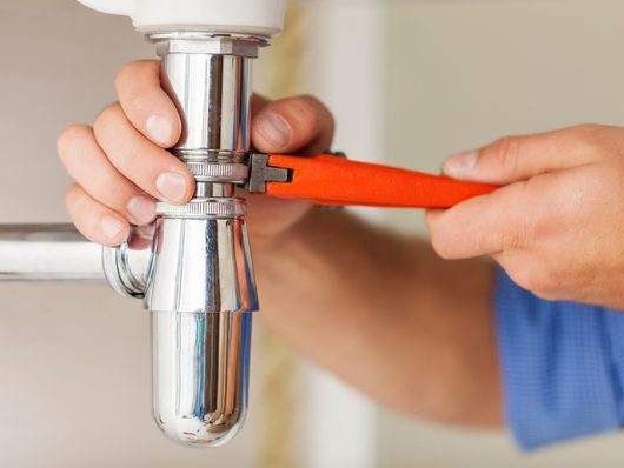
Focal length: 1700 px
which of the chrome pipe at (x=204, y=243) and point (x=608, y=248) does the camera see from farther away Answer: point (x=608, y=248)
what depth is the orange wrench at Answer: 106.6 centimeters
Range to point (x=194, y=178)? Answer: 101.8 centimeters
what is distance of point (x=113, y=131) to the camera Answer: 108.9 centimeters
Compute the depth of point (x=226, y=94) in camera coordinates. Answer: 101.7 centimeters
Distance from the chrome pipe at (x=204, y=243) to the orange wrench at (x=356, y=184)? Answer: 11.2 centimeters
